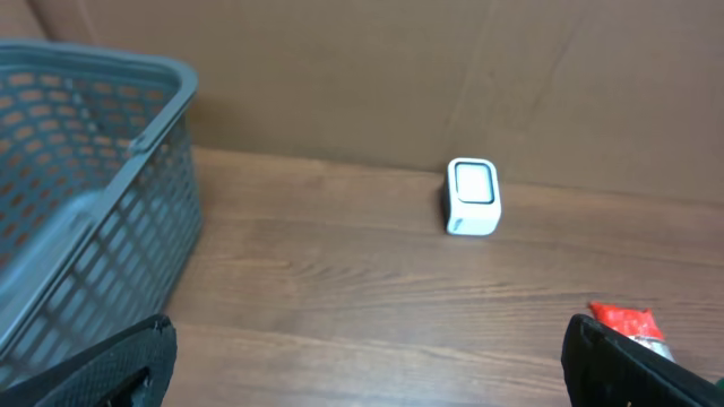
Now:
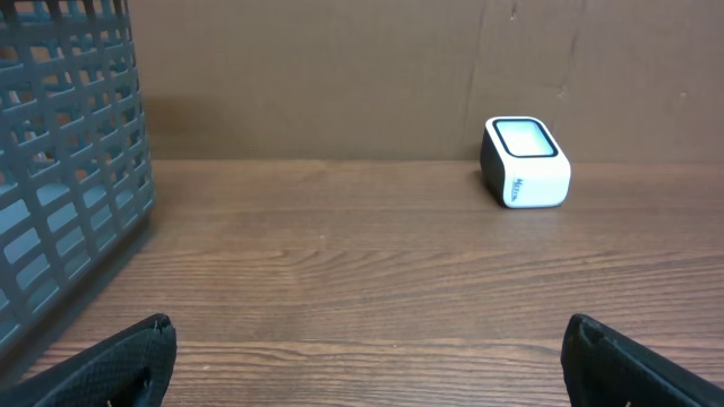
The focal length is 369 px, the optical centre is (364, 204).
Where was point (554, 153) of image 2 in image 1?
[492, 200]
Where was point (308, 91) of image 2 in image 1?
[313, 109]
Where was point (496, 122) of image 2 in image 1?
[457, 164]
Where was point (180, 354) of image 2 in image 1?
on the gripper
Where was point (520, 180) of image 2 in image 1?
[461, 219]
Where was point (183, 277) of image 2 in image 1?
[225, 279]
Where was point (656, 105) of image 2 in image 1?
[594, 153]
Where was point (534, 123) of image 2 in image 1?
[486, 168]
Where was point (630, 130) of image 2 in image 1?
[570, 167]
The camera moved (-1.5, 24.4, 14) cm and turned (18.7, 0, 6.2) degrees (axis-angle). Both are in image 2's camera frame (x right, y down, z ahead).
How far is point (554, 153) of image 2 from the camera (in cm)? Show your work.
Same point in image 1: (492, 200)
Lens distortion: small
Corrected for the turn = (492, 200) rotated by (-18.7, 0, -6.2) degrees = (503, 309)
Shift in y = 309 - 153 = 156 px
Pixels from centre = 309 - 204 = 105 px
Depth = (focal length · move down - pixels from centre · move ahead) / shift = (369 · 24.4 - 105 · 14) / 156 = (9003.6 - 1470) / 156 = 7533.6 / 156 = 48.3 cm
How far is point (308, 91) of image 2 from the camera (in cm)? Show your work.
Same point in image 1: (313, 109)
Lens distortion: small
Corrected for the turn = (313, 109) rotated by (-18.7, 0, -6.2) degrees = (311, 237)
Shift in y = 237 - 91 = 146 px
Pixels from centre = 237 - 204 = 33 px
Depth = (focal length · move down - pixels from centre · move ahead) / shift = (369 · 24.4 - 33 · 14) / 146 = (9003.6 - 462) / 146 = 8541.6 / 146 = 58.5 cm
